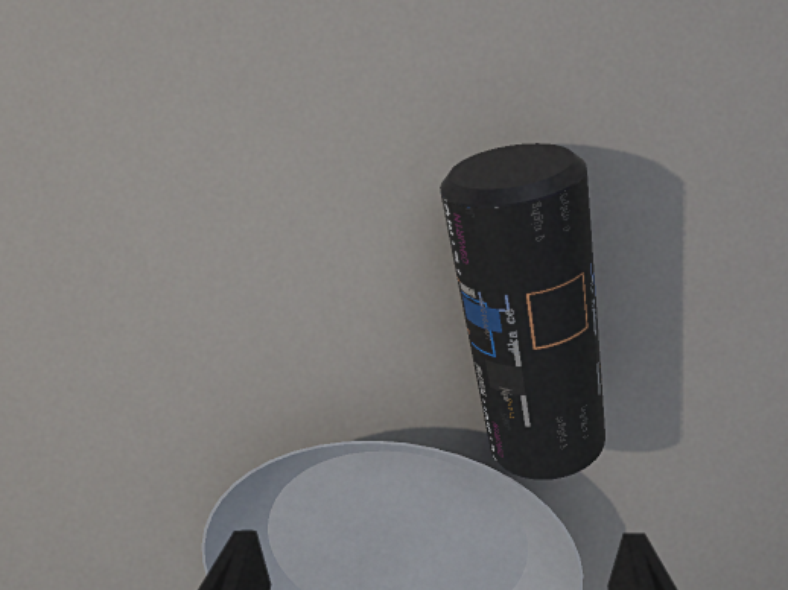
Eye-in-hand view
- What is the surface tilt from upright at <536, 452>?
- 81 deg
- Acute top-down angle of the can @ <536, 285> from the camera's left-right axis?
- 77 deg
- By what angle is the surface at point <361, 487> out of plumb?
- 90 deg
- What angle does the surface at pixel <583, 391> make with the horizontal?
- 43 deg
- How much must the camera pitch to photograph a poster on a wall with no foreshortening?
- 60 deg
